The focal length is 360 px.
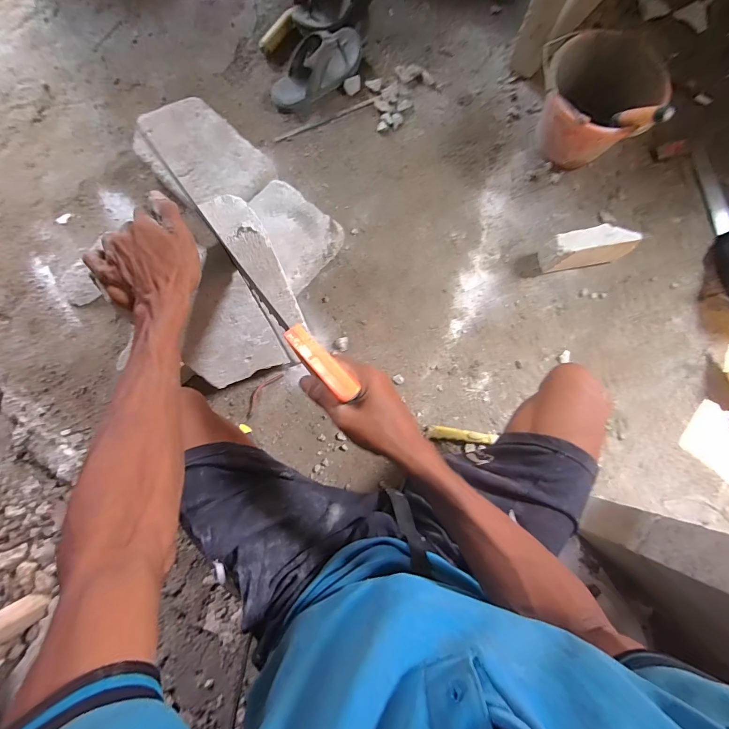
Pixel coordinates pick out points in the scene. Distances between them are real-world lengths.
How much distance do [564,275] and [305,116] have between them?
2.508ft

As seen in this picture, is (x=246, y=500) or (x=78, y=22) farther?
(x=78, y=22)

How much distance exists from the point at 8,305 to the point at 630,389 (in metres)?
1.439

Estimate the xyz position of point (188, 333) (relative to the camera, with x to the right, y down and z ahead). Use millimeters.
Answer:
(-245, -43, 504)

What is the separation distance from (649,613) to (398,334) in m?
0.710

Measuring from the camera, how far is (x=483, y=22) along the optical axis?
39.62 inches

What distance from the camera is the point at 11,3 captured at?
1.024 metres

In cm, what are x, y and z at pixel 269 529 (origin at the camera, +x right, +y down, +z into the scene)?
(-12.6, 21.9, 47.9)

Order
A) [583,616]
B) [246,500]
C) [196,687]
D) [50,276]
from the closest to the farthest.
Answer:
[583,616], [246,500], [196,687], [50,276]

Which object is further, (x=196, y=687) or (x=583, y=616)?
(x=196, y=687)

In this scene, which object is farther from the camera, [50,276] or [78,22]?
[78,22]

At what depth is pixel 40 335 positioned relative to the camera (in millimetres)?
823

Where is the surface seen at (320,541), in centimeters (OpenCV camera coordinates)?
(-6.0, 24.1, 49.2)

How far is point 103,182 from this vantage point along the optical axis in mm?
902

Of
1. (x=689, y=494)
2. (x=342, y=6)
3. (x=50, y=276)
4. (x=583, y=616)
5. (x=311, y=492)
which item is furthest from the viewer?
(x=342, y=6)

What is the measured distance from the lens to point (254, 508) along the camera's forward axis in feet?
1.591

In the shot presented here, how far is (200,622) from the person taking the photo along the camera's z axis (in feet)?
2.325

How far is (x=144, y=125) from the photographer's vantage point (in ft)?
2.684

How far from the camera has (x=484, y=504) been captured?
35.6 cm

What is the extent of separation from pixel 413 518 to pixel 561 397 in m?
0.287

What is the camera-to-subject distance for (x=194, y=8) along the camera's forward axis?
3.342 feet

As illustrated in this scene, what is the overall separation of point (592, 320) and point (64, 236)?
1.274 m

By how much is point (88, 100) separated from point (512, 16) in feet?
3.829
